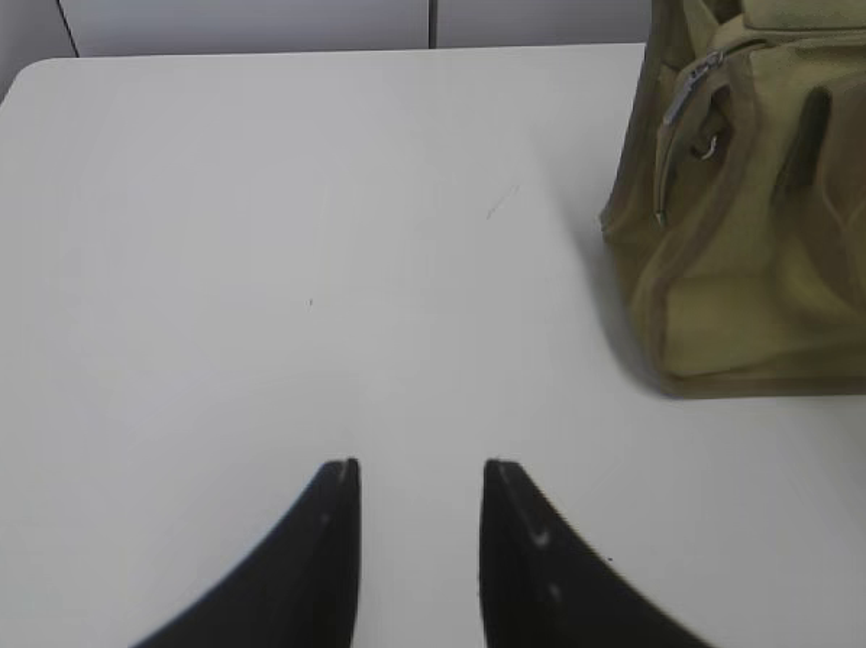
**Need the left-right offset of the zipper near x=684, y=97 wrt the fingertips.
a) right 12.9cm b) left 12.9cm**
a

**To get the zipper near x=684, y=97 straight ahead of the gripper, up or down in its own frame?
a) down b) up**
b

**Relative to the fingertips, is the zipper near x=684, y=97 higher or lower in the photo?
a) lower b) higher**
b

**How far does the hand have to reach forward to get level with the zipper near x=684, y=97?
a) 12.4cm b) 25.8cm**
b

